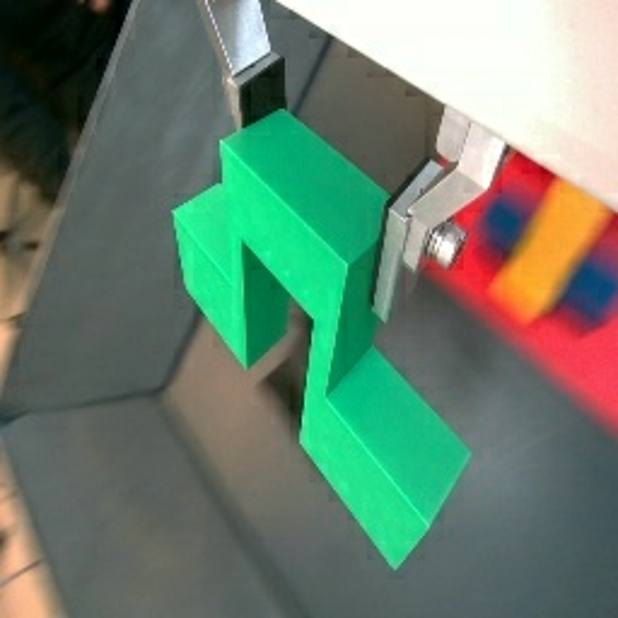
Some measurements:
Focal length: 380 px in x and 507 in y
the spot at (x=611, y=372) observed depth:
11.6in
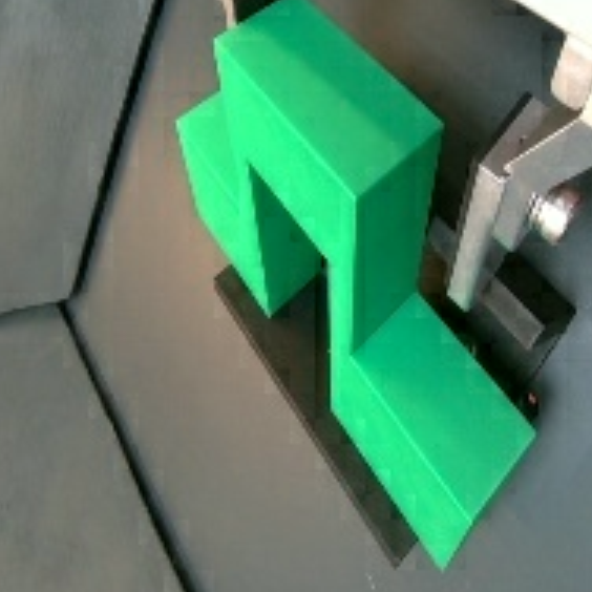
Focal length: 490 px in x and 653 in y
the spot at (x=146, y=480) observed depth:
13.2in
